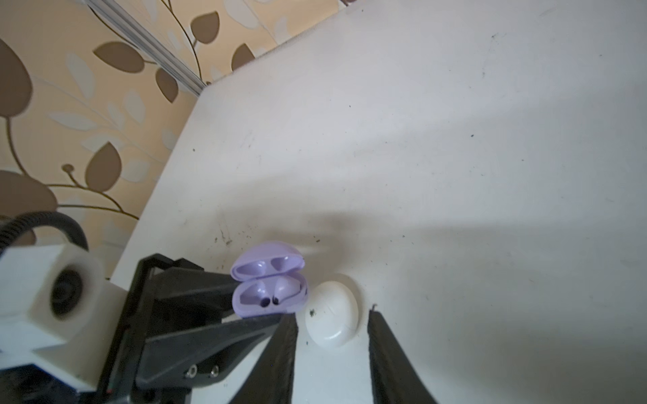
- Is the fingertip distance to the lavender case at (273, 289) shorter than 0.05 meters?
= No.
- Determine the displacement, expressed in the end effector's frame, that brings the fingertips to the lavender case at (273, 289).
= 0.040 meters left, 0.039 meters down, 0.054 meters forward.
